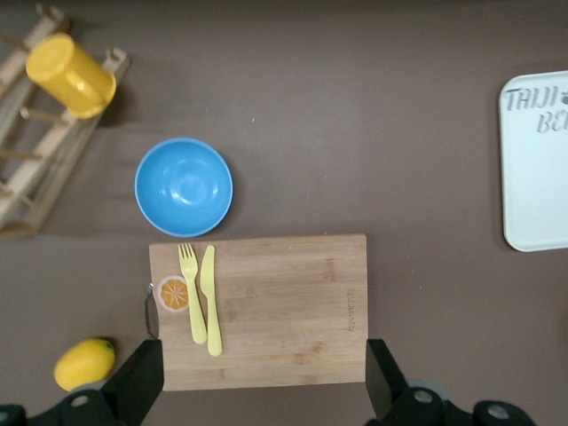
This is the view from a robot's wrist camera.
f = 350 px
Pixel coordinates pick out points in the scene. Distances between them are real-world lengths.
**Question:** If I drew a straight line from the point at column 514, row 208 to the point at column 386, row 153, how long would it be? Tell me briefly.
**Answer:** It comes to 21.8 cm.

**Question:** What depth would a depth sensor at the camera report for the point at column 272, row 204? Tell me briefly.
**Answer:** It's 52.9 cm away.

**Question:** How much distance separates the camera from the point at column 367, row 93? Tell me briefly.
**Answer:** Depth: 51.4 cm.

